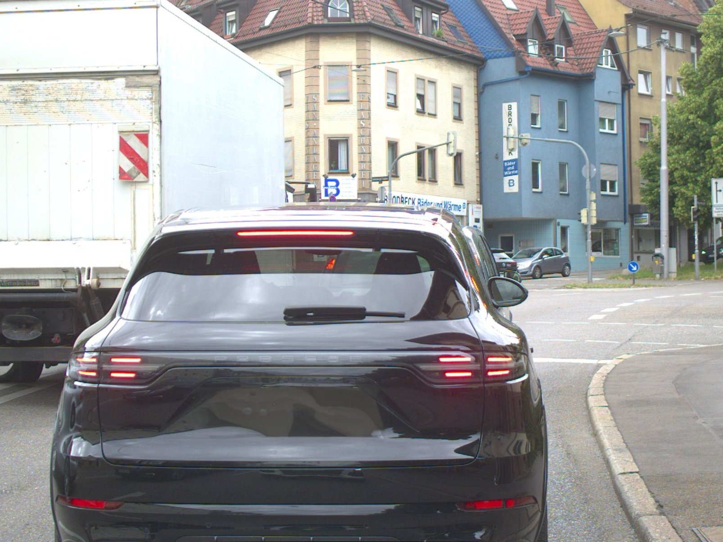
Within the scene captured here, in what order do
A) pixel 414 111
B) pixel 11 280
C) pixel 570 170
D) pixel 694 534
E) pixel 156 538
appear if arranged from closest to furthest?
pixel 156 538 → pixel 694 534 → pixel 11 280 → pixel 414 111 → pixel 570 170

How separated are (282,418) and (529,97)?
2890 inches

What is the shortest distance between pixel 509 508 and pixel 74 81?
8.60 meters

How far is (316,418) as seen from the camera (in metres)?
5.53

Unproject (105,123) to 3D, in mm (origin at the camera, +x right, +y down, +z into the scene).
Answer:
(-2180, -1256, 13175)

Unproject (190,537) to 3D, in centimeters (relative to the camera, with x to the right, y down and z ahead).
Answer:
(-61, 95, 554)

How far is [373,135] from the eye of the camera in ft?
227

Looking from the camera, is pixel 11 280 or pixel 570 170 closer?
pixel 11 280

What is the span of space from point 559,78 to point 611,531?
73101 millimetres

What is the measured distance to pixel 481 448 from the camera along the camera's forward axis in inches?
220

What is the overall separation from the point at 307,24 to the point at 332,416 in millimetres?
65085

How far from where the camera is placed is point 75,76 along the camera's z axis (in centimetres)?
1322

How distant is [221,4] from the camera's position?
7579cm

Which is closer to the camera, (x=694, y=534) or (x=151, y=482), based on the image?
(x=151, y=482)

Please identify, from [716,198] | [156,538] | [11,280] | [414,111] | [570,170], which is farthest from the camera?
[570,170]

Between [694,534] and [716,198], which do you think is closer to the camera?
[694,534]

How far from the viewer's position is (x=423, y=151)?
238 ft

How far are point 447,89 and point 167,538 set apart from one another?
69941mm

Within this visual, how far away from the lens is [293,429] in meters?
5.52

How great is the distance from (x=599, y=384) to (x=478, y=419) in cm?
1026

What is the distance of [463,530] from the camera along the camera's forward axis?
556 centimetres

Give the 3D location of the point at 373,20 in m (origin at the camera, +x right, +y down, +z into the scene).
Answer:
(0.55, -11.09, 68.79)

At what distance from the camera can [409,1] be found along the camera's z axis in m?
73.3
